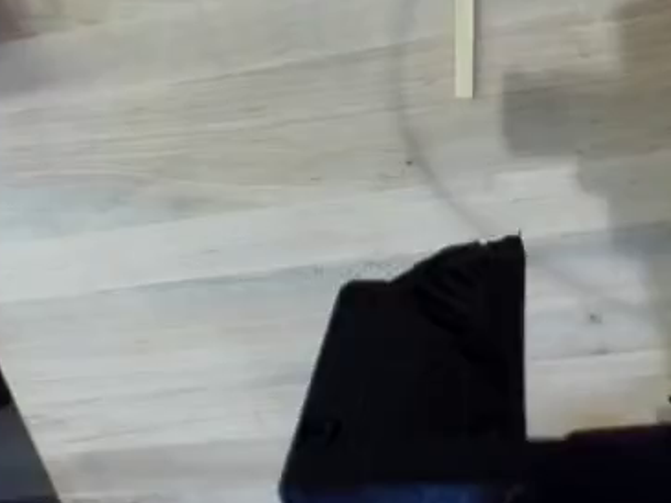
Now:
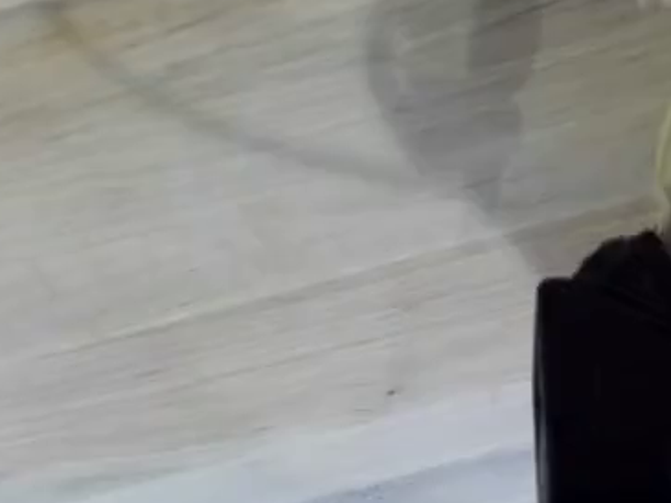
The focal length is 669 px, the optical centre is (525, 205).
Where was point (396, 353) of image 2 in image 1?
[413, 127]
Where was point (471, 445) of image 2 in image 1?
[464, 234]
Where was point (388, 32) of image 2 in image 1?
out of view
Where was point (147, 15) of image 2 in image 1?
out of view
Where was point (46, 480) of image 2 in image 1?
[168, 199]
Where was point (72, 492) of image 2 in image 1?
[181, 216]
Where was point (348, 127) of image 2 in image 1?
out of view
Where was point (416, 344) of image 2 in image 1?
[428, 120]
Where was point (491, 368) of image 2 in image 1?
[483, 155]
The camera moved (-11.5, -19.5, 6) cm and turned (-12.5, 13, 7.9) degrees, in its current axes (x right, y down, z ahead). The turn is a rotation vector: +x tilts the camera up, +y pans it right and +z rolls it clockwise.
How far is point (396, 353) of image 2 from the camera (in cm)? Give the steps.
Same point in image 1: (413, 127)
Lens distortion: small
With the camera's turn undone = (413, 127) rotated by (12.5, -13, -7.9) degrees = (215, -9)
Disparity in y = -9 - 353 = -362 px
Pixels from centre = -9 - 205 = -214 px
Depth = (focal length * move down - pixels from centre * move ahead) / disparity = (669 * (-19.5) - (-214) * 6) / (-362) = (-13045.5 - (-1284)) / (-362) = -11761.5 / (-362) = 32.5 cm
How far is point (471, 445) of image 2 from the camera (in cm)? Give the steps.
Same point in image 1: (464, 234)
Lens distortion: small
With the camera's turn undone = (464, 234) rotated by (12.5, -13, -7.9) degrees = (297, 104)
Disparity in y = 104 - 445 = -341 px
Pixels from centre = 104 - 205 = -101 px
Depth = (focal length * move down - pixels from centre * move ahead) / disparity = (669 * (-19.5) - (-101) * 6) / (-341) = (-13045.5 - (-606)) / (-341) = -12439.5 / (-341) = 36.5 cm
